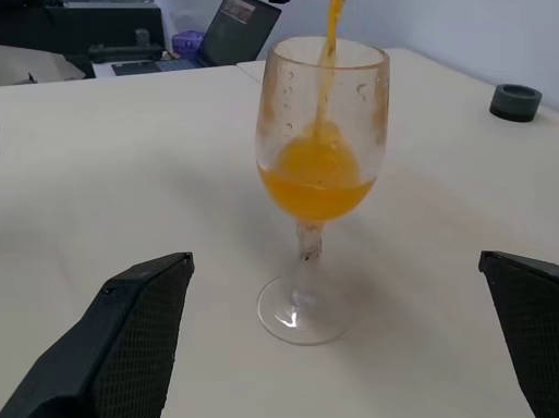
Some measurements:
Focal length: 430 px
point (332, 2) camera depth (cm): 21.0
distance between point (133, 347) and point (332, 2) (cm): 19.5
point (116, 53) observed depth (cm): 111.4
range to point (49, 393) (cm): 5.5
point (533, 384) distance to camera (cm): 7.8
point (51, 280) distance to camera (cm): 30.0
